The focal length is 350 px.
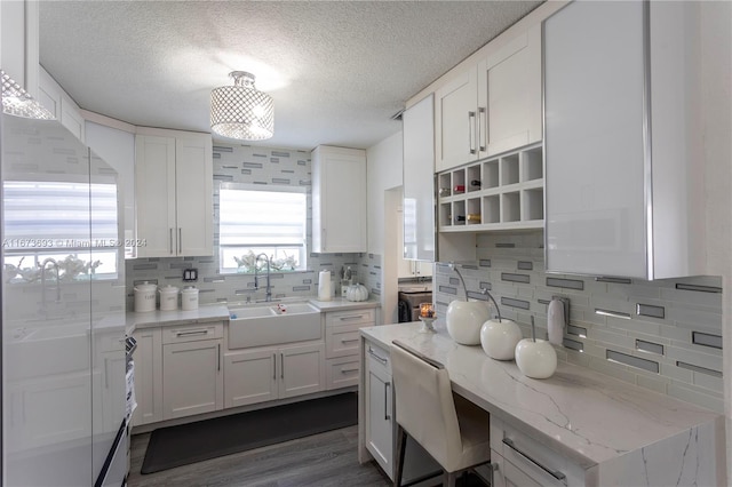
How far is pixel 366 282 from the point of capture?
12.7ft

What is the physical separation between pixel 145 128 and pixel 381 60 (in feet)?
7.39

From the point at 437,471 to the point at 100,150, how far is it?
3.30 meters

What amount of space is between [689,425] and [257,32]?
7.54ft

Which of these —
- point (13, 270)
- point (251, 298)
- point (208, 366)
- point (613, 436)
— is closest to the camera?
point (13, 270)

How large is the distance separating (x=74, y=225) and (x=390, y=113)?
7.66 ft

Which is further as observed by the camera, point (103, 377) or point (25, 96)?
point (103, 377)

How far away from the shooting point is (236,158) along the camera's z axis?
3596 millimetres

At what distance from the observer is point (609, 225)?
1.17m

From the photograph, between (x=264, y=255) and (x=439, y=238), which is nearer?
(x=439, y=238)

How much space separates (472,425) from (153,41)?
8.08 feet

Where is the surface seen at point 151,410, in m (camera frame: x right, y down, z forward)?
(-1.69, 1.32, 2.73)

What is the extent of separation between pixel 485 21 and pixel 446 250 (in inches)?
48.6

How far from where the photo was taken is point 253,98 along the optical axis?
200cm

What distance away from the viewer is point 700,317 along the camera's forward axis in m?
1.21

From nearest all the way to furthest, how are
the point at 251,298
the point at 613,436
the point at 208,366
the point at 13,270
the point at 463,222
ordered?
the point at 13,270, the point at 613,436, the point at 463,222, the point at 208,366, the point at 251,298

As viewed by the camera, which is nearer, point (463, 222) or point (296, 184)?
point (463, 222)

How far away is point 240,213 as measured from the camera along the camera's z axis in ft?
12.1

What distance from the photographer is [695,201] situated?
1.16 metres

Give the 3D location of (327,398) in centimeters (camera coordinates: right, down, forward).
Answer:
(-37, 148, 333)

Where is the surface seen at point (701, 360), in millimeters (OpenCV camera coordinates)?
(1165, 407, 1207)

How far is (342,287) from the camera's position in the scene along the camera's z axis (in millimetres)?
3832

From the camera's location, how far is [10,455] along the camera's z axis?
0.58 metres
